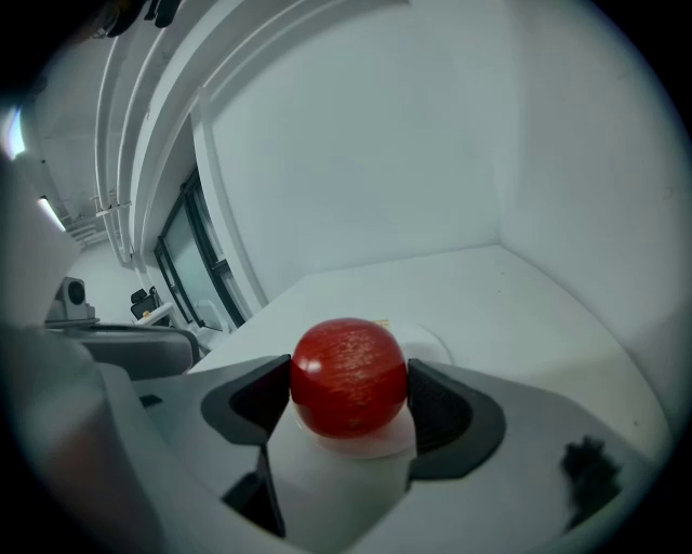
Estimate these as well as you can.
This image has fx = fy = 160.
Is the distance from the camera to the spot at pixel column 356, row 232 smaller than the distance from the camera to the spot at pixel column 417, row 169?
No.
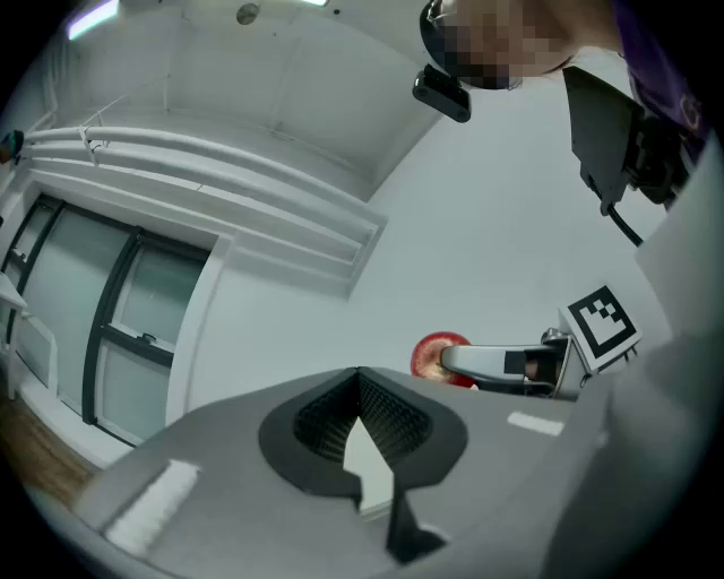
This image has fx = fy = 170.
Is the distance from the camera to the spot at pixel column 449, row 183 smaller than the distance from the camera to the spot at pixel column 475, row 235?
No.
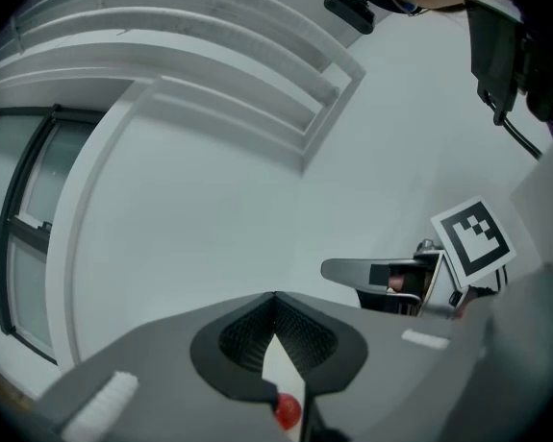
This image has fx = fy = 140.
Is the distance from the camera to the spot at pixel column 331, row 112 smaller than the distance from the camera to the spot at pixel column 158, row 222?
No.
